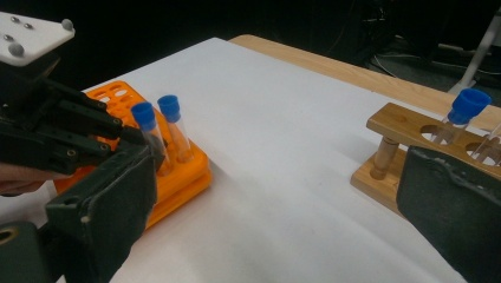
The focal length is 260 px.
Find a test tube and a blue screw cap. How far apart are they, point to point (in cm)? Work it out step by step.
Test tube: at (168, 103), depth ~ 20.6 cm
Blue screw cap: at (143, 113), depth ~ 19.5 cm
Offset in the image plane ~ 1.8 cm
Depth offset = 20.6 - 19.5 = 1.1 cm
Straight-line distance = sqrt(offset in the image plane**2 + depth offset**2) = sqrt(1.8**2 + 1.1**2) = 2.1 cm
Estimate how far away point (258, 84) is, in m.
0.44
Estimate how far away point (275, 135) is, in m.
0.34
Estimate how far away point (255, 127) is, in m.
0.35
